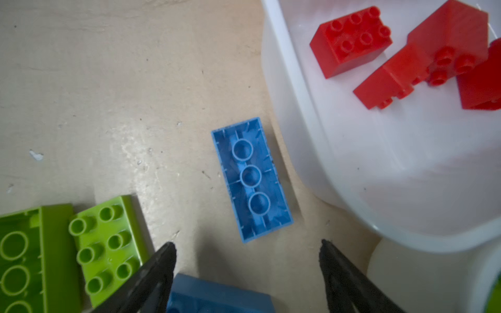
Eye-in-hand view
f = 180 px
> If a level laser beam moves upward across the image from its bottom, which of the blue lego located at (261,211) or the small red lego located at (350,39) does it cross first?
the blue lego
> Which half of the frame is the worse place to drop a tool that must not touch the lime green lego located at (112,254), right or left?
left
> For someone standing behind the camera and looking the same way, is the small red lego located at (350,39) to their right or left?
right
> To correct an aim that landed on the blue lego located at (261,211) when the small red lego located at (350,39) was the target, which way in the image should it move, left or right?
right
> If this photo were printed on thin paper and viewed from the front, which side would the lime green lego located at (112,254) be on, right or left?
left
